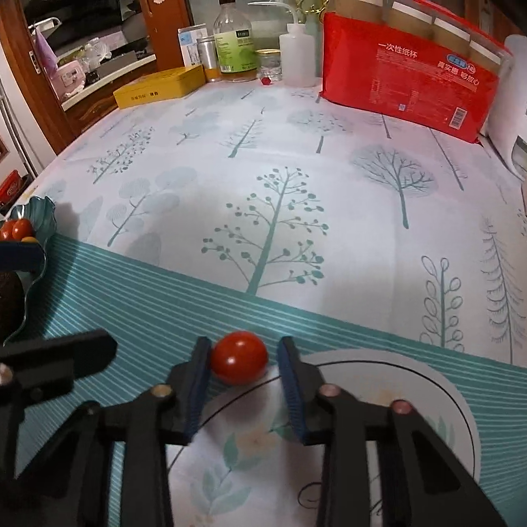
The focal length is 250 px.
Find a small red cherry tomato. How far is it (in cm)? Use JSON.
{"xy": [238, 357], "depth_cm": 10.7}
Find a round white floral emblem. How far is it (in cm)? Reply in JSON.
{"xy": [384, 384], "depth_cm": 10.9}
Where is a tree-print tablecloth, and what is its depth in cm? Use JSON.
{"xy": [283, 182], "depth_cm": 19.2}
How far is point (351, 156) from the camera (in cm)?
20.5
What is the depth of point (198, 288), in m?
0.152
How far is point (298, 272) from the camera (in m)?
0.149
